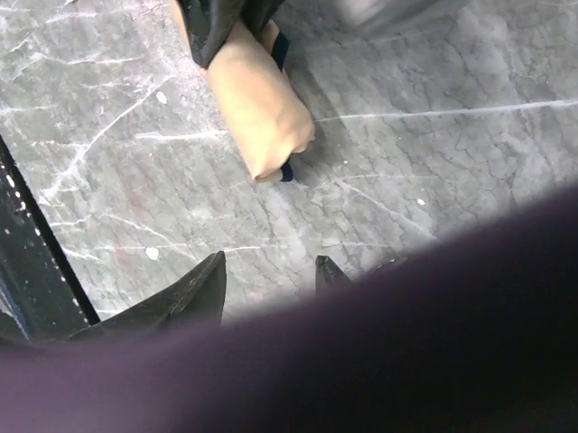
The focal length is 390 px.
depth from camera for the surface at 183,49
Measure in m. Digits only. 0.238
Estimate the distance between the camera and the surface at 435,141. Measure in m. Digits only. 0.215
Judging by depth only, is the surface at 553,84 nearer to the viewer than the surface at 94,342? No.
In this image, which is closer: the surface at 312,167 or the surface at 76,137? surface at 312,167
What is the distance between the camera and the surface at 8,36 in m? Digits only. 0.266
